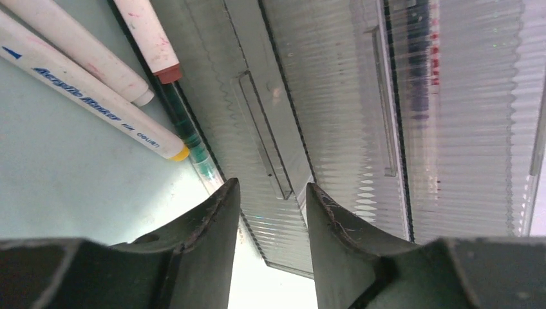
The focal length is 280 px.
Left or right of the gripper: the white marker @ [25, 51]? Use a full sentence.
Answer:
Measured against the claw, the white marker @ [25, 51] lies left.
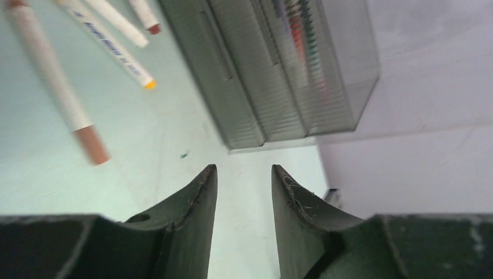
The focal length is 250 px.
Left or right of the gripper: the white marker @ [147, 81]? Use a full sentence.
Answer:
Measured against the claw, the white marker @ [147, 81] lies left.
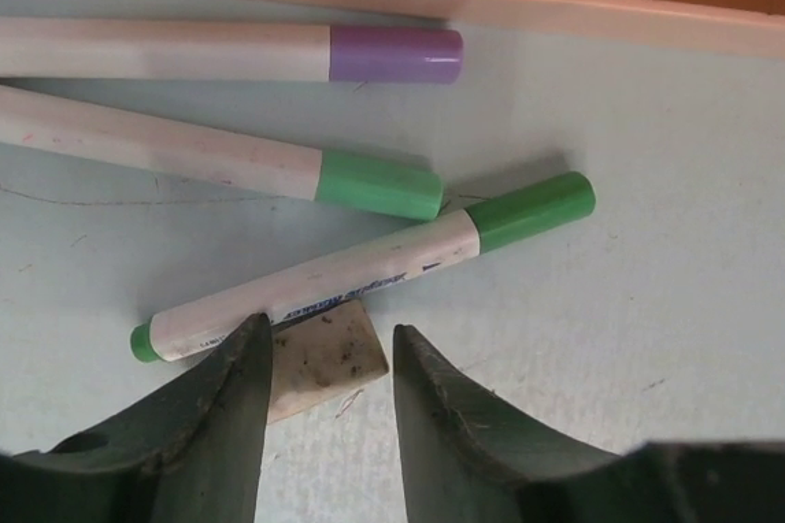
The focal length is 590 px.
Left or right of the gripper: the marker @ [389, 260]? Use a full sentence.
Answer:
Measured against the claw, the marker @ [389, 260] lies right.
